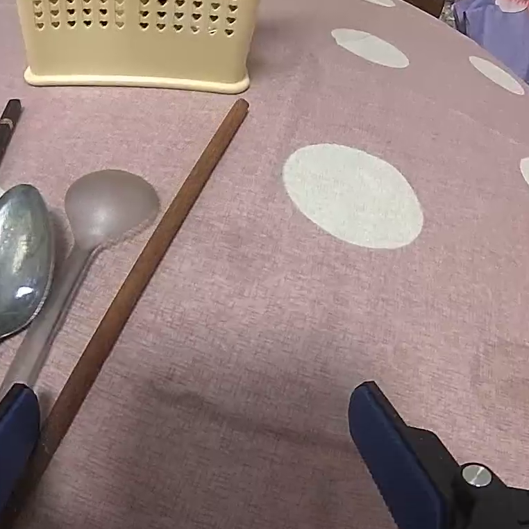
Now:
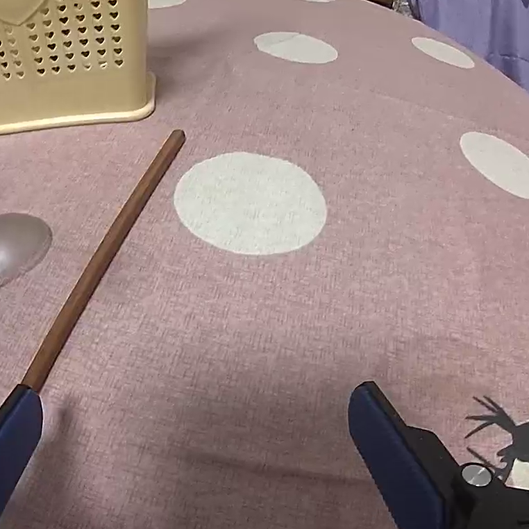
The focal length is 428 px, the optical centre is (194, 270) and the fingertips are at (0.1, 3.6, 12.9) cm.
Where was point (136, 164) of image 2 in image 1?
[240, 138]
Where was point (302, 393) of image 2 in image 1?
[416, 384]
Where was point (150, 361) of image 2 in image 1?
[281, 344]
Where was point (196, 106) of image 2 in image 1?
[290, 90]
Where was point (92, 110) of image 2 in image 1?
[188, 75]
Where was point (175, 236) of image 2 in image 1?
[291, 218]
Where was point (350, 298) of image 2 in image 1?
[449, 300]
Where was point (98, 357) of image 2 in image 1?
[226, 336]
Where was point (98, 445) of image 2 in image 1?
[234, 431]
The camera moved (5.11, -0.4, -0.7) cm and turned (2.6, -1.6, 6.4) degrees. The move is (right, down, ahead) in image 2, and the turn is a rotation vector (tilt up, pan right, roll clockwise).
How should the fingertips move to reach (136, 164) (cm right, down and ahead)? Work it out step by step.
In image 1: (240, 138)
Lens distortion: small
Without the rotation = (240, 138) rotated by (-2.6, 1.6, -6.4) degrees = (238, 154)
Shift in x = 238 − 136 = 102 px
Pixels from centre = 238 − 194 = 44 px
Depth = (focal length × move right − pixels from centre × move ahead) / shift = (428 × 5.11 − 44 × (-0.7)) / 102 = (2187.08 − (-30.8)) / 102 = 2217.88 / 102 = 21.7 cm
Right of the camera ≈ -3.1 cm
Down from the camera ≈ -5.6 cm
From the fingertips = (right, down, depth) − fingertips = (-3.1, -5.6, 21.7) − (0.1, 3.6, 12.9) = (-3.2, -9.2, 8.8) cm
Between the fingers? no
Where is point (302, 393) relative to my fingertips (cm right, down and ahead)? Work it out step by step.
In image 1: (416, 384)
Lens distortion: too large to triangulate
Depth by eye ≈ 13.7 cm
Right of the camera ≈ 3.6 cm
Down from the camera ≈ 4.1 cm
From the fingertips = (right, down, depth) − fingertips = (3.6, 4.1, 13.7) − (0.1, 3.6, 12.9) = (3.5, 0.5, 0.8) cm
Between the fingers? maybe
